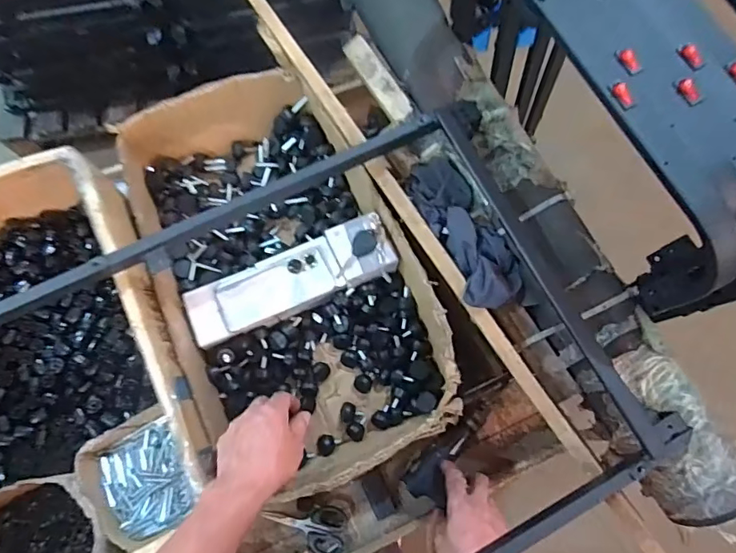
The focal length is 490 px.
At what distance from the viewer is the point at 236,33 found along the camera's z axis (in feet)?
4.490

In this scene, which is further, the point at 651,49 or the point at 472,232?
the point at 472,232

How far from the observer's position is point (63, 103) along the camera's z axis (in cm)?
146.4

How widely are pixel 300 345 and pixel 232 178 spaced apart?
30.6 centimetres

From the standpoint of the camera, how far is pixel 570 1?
19.83 inches

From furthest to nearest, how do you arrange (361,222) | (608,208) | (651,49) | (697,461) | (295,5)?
1. (608,208)
2. (295,5)
3. (361,222)
4. (697,461)
5. (651,49)

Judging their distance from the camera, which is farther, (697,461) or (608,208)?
(608,208)

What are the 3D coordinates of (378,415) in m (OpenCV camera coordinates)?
(0.015, 0.202, 0.712)

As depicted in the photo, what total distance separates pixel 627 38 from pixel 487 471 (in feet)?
2.018

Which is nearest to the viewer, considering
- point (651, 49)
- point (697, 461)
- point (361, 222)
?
point (651, 49)

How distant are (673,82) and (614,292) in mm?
263

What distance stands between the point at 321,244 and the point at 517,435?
0.435 m

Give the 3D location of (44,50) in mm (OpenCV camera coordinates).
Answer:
(-840, -587, 1279)

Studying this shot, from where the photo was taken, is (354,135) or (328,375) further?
(328,375)

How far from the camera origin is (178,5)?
1.298 m

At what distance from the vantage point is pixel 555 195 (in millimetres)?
648

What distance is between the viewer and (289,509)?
2.412 feet

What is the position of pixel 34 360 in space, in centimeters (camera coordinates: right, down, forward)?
(-48.4, 12.2, 71.8)

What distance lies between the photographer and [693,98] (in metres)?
0.470

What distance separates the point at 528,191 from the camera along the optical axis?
638mm

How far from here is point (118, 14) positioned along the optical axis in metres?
1.204

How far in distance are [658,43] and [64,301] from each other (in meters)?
0.818

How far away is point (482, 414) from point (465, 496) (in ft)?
0.483
